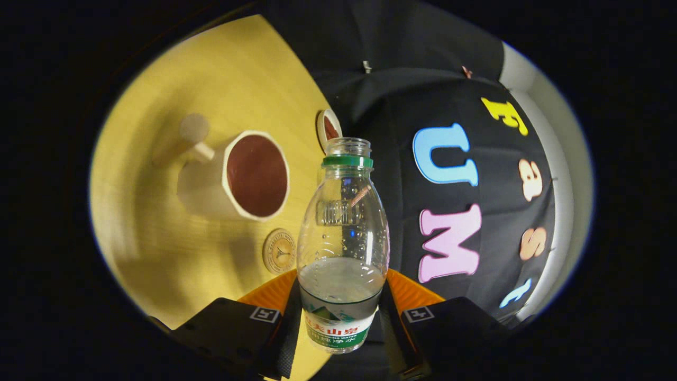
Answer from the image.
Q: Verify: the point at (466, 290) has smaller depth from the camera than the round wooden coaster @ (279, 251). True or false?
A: false
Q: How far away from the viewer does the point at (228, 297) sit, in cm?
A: Its depth is about 15.7 centimetres.
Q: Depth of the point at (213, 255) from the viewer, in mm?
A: Maybe 162 millimetres.
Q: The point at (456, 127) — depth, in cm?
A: The depth is 63.7 centimetres.
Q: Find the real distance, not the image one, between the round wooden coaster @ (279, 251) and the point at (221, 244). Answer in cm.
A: I'd say 12.5 centimetres.
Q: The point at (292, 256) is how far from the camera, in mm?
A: Around 322 millimetres.
